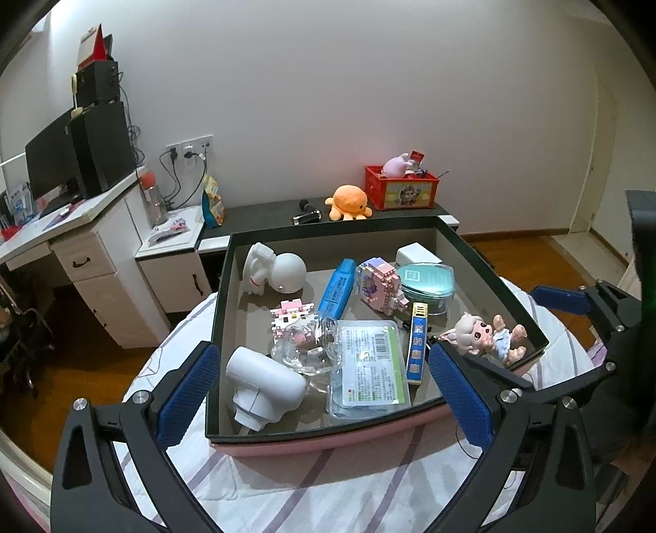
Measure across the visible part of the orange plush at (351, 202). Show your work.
Actual size ≈ 16.4 cm
Opposite edges: (330, 208), (366, 198)
Size in pixels = sqrt((366 - 330)^2 + (208 - 198)^2) = 37 px
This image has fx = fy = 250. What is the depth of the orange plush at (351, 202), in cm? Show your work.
Distance = focal length * actual size / size in pixels = 250 * 16.4 / 37 = 110.8 cm
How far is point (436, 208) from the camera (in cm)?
119.0
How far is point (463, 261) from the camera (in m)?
0.280
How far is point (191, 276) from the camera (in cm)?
97.6
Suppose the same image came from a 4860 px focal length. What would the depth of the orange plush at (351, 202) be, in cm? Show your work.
Distance = focal length * actual size / size in pixels = 4860 * 16.4 / 37 = 2154.2 cm
